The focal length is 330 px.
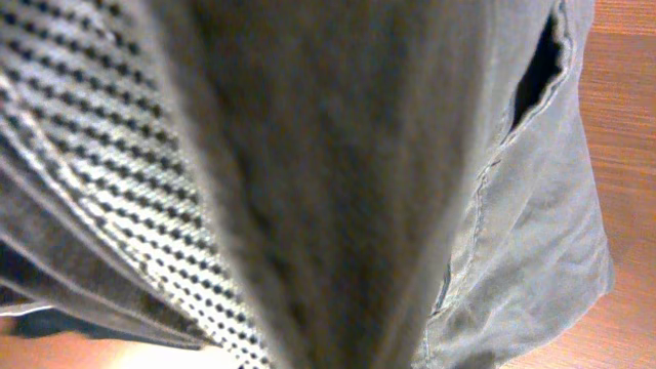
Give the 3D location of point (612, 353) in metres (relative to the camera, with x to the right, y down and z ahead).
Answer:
(0.190, 0.112, 0.221)

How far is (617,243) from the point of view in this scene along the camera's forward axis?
0.723ft

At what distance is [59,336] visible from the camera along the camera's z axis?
0.35 metres

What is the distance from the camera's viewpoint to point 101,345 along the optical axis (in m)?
0.33

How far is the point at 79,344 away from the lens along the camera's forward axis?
340mm

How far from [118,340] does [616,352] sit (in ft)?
1.37

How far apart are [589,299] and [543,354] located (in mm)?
49

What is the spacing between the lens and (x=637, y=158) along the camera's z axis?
21.8 cm

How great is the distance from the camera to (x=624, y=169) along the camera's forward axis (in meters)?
0.22

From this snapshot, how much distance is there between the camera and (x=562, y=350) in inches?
9.00

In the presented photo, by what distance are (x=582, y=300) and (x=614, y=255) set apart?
37 millimetres

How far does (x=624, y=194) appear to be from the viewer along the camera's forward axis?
0.22m

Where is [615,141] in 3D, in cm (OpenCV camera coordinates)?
(19.2, -2.9, 22.1)

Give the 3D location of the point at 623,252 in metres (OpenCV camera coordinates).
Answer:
(0.196, 0.045, 0.219)

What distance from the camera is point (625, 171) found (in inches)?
8.63
